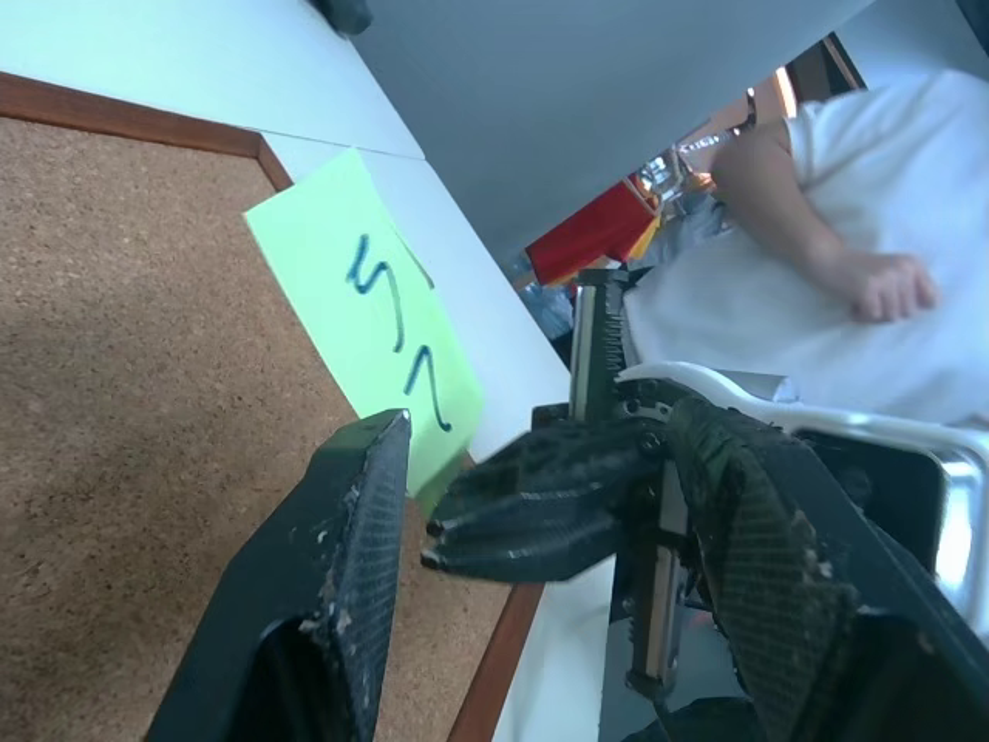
From the camera's viewpoint, the farther of the person and the note is the person.
